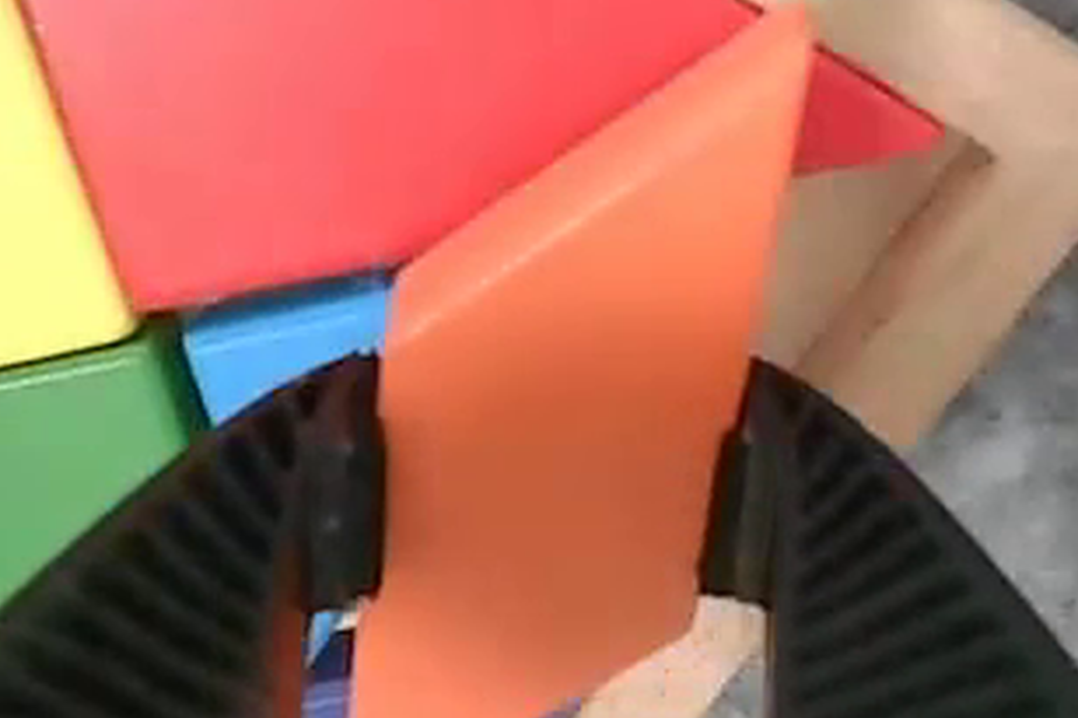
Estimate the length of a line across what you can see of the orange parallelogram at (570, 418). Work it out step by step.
Real size ≈ 2.6 cm
Opposite edges: (381, 375), (716, 451)
Size in the image = √((716 - 381)² + (451 - 375)²) = 344 px
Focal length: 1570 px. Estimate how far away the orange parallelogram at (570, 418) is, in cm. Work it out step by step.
Distance from the camera = focal length × real size / size in the image = 1570 × 2.6 / 344 = 11.9 cm
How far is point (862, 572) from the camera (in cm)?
10.0
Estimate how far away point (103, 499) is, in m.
0.137
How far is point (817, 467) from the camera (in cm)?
11.1
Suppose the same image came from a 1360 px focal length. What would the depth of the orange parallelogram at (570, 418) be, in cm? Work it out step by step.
Distance from the camera = focal length × real size / size in the image = 1360 × 2.6 / 344 = 10.3 cm
